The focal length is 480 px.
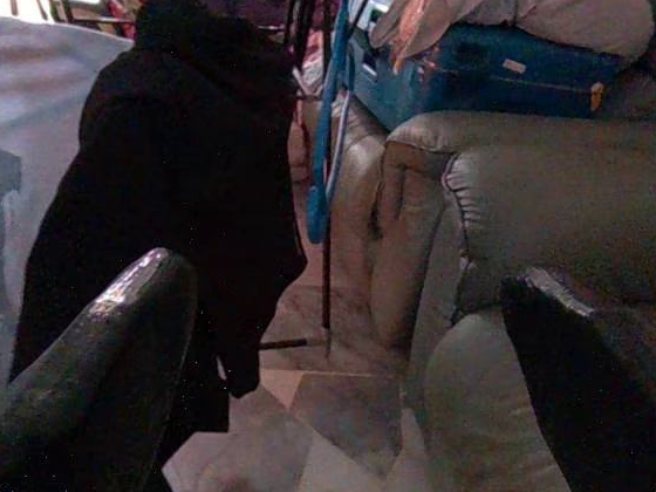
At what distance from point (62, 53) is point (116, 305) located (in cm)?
39.9

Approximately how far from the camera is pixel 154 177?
0.30 meters

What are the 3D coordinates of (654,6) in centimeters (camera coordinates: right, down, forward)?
(61.6, -45.3, 91.9)

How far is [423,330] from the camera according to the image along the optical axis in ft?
2.58

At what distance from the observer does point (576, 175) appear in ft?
2.14

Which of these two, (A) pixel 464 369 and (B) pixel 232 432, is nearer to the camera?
(A) pixel 464 369

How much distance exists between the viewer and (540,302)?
0.09m

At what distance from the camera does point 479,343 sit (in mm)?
582

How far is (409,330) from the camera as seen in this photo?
0.93m

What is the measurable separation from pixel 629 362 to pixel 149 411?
7.2cm

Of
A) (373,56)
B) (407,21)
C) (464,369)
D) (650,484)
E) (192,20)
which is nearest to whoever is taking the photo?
(650,484)

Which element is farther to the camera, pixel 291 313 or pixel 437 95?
pixel 291 313

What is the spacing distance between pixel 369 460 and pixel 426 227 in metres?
0.43

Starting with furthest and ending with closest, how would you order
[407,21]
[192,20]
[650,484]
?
[407,21] > [192,20] > [650,484]

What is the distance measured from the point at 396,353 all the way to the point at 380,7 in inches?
27.87

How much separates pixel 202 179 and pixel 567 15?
0.81m

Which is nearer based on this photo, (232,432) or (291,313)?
(232,432)

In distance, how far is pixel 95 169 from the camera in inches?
11.17

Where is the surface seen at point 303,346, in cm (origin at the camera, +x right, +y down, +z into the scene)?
(-5.2, 21.6, 101.0)

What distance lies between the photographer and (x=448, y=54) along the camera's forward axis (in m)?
0.83

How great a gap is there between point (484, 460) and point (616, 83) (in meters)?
0.84

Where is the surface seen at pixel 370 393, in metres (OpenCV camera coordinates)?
(0.088, 0.304, 0.972)

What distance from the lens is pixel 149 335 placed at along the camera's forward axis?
7.4 centimetres
